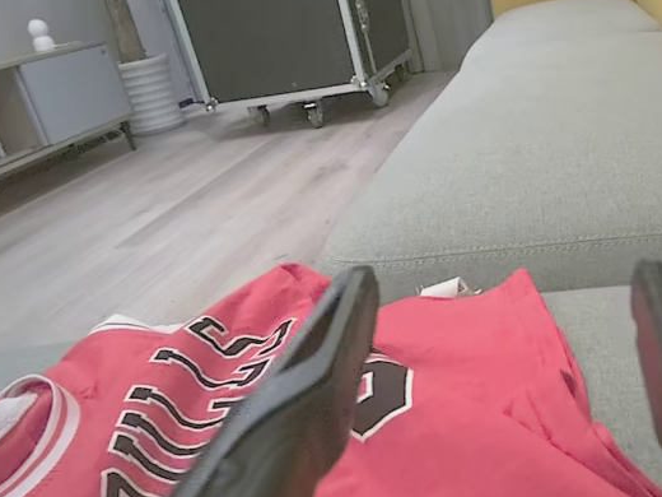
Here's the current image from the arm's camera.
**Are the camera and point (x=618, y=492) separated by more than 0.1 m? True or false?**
True.

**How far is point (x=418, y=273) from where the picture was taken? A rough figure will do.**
0.60 m.

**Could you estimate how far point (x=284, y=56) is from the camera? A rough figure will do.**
2.70 m.

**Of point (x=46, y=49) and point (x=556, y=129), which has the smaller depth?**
Point (x=556, y=129).

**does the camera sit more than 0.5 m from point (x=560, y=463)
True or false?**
False.

